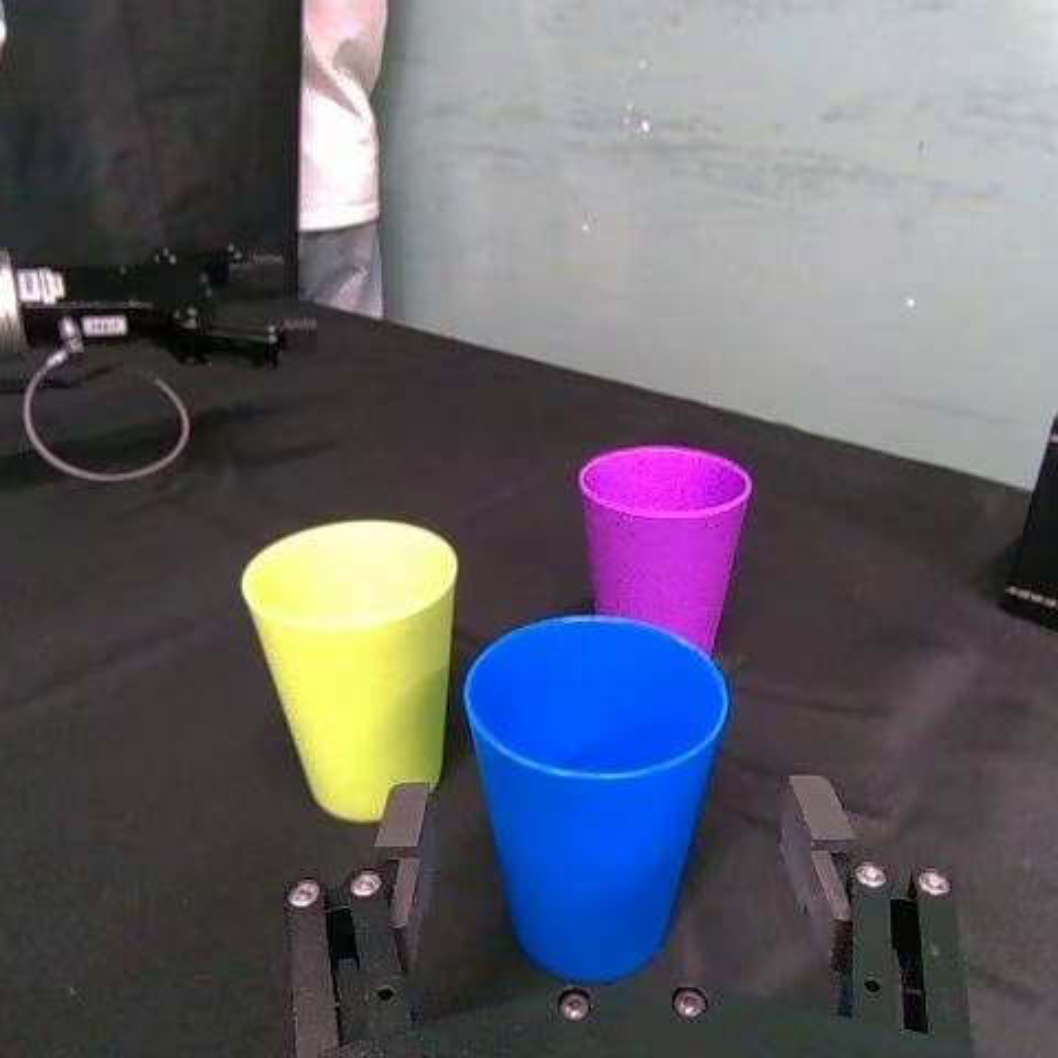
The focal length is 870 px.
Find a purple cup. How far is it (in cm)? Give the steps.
Position in the image: (646, 563)
Opposite edges: (584, 522), (732, 557)
Span in the image = √((732 − 584)² + (557 − 522)²) = 152 px
True span ≈ 5.5 cm
Depth = focal length × true span / span in the image = 870 × 5.5 / 152 = 31.5 cm
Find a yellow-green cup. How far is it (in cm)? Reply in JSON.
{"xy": [349, 600], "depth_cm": 29.1}
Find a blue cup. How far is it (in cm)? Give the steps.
Position in the image: (598, 715)
Opposite edges: (526, 952), (618, 618)
Span in the image = √((618 − 526)² + (952 − 618)²) = 346 px
True span ≈ 9.3 cm
Depth = focal length × true span / span in the image = 870 × 9.3 / 346 = 23.4 cm
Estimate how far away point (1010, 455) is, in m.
0.756
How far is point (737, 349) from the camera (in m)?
0.918
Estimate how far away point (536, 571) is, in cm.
42.6
